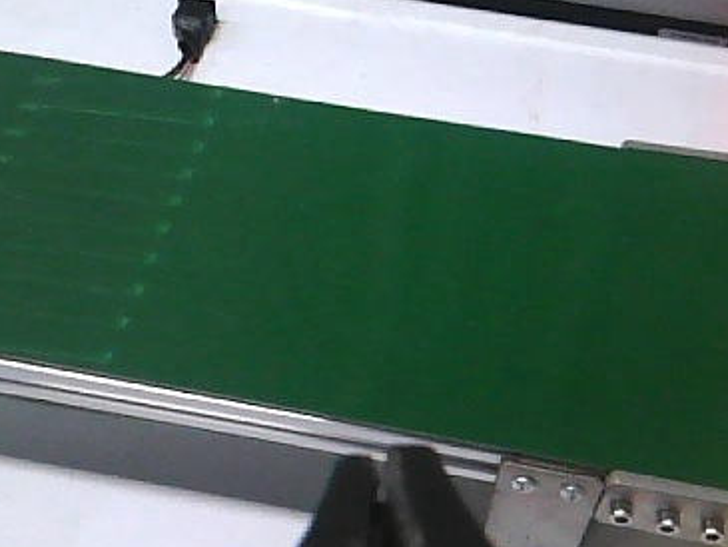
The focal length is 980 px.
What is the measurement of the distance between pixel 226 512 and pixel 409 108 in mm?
240

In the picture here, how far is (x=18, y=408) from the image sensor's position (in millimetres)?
350

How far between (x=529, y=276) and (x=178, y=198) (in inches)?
5.35

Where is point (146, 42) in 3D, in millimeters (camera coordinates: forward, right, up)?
(544, -120, 127)

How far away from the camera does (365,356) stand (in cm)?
33.4

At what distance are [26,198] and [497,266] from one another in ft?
0.587

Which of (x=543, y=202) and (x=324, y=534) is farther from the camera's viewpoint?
(x=543, y=202)

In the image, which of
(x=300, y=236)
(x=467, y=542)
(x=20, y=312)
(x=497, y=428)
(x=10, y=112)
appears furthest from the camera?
(x=10, y=112)

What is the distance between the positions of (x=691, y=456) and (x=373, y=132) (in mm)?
176

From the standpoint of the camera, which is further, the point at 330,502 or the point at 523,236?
the point at 523,236

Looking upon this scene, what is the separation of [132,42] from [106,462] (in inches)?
10.32

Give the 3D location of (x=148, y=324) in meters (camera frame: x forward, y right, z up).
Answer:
(0.340, -0.074, -0.017)

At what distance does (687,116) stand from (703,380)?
228 millimetres

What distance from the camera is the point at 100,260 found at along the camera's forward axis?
0.357 meters

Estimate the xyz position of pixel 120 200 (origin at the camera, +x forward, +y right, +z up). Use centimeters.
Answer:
(37.5, -9.3, 2.8)

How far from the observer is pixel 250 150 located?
0.393 metres

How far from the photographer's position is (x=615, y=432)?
0.318m

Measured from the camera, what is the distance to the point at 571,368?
333 mm

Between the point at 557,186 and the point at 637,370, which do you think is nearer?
the point at 637,370

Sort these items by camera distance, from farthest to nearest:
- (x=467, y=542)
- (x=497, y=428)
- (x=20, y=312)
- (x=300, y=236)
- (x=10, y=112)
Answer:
(x=10, y=112), (x=300, y=236), (x=20, y=312), (x=497, y=428), (x=467, y=542)

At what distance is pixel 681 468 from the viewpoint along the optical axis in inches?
12.23

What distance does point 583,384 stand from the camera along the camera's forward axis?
0.329m

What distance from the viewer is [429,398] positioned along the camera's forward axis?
0.325m
